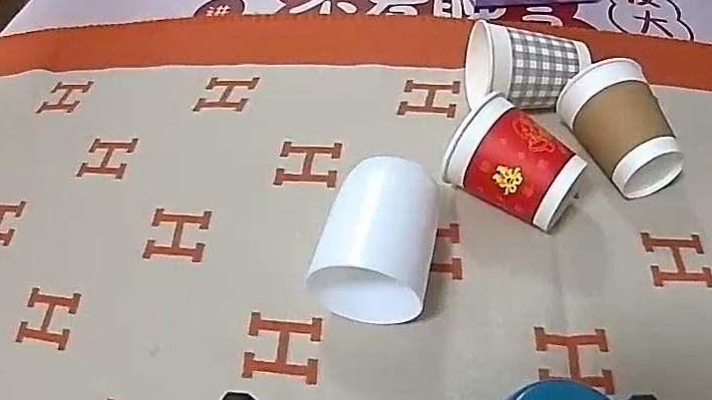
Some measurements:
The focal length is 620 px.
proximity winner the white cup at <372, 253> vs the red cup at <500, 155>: the white cup
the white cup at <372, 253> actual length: 107 mm
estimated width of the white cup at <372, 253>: 67 mm
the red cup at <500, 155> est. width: 87 mm
